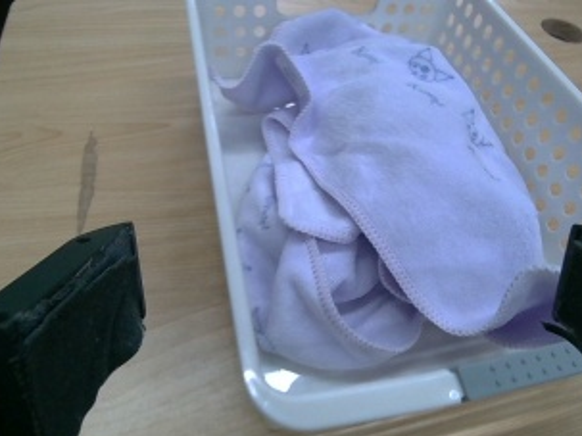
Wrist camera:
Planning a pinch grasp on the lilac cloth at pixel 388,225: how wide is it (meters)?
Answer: 0.158 m
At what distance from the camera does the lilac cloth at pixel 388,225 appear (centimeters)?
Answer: 20.1 cm
